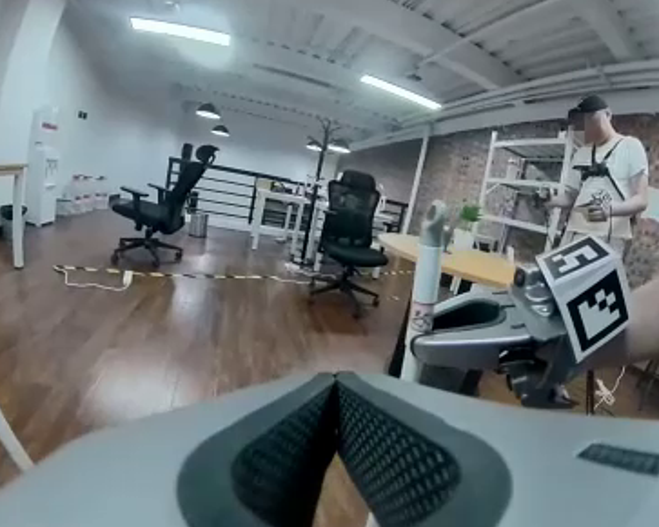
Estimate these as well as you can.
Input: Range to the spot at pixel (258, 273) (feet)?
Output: 10.1 ft
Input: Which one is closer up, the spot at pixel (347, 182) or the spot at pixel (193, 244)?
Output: the spot at pixel (347, 182)
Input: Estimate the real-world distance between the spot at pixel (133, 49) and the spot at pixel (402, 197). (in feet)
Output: 21.8 ft
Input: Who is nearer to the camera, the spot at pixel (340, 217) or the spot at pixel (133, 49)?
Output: the spot at pixel (340, 217)
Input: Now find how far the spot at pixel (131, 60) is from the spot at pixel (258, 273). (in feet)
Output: 17.5 ft
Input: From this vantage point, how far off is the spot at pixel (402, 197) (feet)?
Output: 19.9 ft
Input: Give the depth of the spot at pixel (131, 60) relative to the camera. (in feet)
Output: 13.2 ft
